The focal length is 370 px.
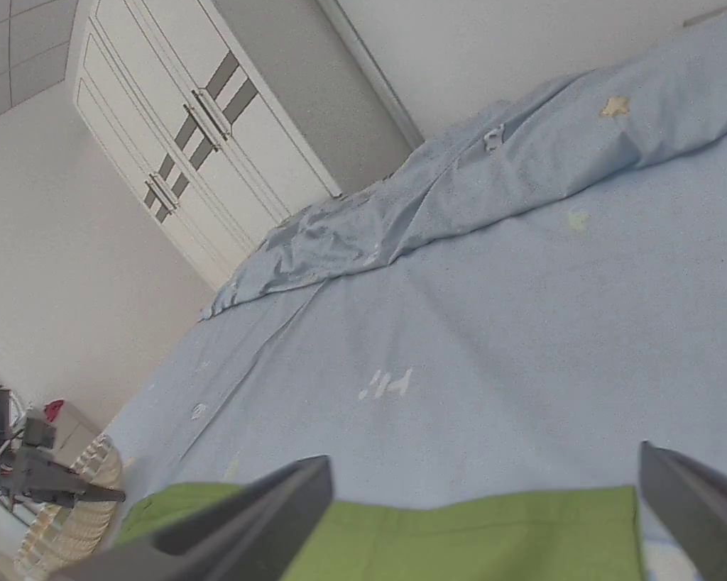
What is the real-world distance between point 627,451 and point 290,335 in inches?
18.38

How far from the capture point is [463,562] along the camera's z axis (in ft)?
0.438

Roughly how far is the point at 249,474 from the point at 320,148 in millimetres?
1150

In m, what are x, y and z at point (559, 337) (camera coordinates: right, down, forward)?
(0.121, 0.031, 0.207)

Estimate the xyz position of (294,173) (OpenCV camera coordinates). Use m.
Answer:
(-0.268, -0.429, 1.371)

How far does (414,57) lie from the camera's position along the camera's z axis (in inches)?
51.86

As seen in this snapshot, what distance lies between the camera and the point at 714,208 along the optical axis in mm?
178

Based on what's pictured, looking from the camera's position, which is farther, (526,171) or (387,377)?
(526,171)

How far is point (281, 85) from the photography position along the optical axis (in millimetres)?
1199

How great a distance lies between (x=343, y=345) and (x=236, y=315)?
2.015 feet

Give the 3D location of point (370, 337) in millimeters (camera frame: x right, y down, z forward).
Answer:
(7, 47, 376)

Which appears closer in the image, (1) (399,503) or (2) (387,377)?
(1) (399,503)

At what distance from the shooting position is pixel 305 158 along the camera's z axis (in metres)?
1.297

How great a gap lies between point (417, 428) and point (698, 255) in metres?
0.217

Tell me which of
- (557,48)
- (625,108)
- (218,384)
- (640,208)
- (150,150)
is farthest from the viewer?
(150,150)

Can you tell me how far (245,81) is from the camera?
3.941ft

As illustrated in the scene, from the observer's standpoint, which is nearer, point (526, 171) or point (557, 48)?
point (526, 171)

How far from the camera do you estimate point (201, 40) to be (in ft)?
3.863

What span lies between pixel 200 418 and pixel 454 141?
1.947ft

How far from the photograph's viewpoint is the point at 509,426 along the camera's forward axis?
0.606 ft

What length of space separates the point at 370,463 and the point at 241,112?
1391 mm

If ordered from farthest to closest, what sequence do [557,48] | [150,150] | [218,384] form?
1. [150,150]
2. [557,48]
3. [218,384]

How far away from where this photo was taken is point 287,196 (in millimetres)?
1485
